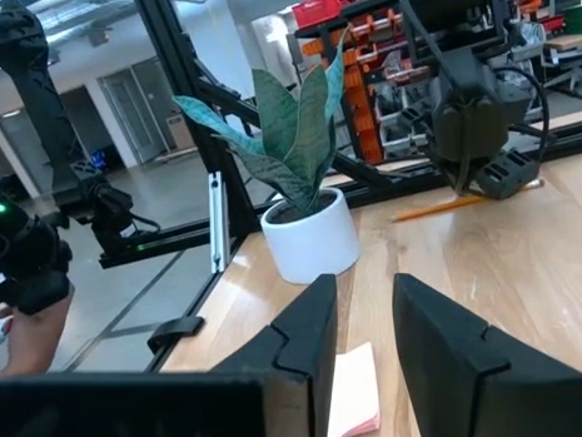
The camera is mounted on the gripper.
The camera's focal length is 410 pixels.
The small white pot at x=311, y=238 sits 0.42 m from the camera.
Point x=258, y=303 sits 0.44 m from the camera.
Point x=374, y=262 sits 0.43 m from the camera.
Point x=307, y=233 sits 0.41 m from the camera.
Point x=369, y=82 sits 2.20 m from the camera.
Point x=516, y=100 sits 0.32 m from the camera.
